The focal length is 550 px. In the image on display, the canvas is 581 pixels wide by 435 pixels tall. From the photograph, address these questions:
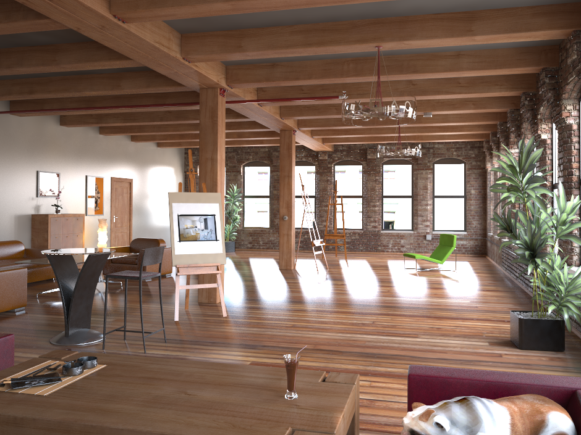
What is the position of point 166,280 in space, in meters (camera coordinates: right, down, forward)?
(-2.31, 1.17, 10.24)

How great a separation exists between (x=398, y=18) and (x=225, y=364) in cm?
427

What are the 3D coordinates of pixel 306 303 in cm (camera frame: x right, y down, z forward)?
(23, 123, 790)

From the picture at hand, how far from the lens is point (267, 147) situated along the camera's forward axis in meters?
17.2

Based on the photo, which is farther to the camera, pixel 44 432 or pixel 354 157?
pixel 354 157

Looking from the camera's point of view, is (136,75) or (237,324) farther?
(136,75)

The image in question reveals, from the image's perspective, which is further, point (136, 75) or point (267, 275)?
point (267, 275)

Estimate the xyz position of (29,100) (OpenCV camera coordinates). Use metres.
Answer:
(-4.91, -2.21, 10.23)

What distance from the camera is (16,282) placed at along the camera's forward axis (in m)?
7.09

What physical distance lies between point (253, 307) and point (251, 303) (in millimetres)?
288

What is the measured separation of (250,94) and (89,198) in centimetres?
594

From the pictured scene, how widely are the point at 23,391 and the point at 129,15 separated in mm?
3615

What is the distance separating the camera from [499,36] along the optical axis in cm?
551

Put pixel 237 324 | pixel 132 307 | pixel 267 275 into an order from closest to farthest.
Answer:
pixel 237 324
pixel 132 307
pixel 267 275

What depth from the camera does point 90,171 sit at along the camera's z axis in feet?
42.3

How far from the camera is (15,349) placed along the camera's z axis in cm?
527

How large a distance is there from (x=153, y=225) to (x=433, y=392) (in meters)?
14.1

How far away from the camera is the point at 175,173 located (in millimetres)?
17269

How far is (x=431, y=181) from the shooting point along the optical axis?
52.7 feet

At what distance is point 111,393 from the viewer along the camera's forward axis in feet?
8.02

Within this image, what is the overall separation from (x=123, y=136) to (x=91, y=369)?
1232 centimetres

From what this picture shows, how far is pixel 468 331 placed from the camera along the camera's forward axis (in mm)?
6160

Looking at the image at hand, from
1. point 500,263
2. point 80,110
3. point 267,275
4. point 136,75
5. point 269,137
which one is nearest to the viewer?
point 136,75
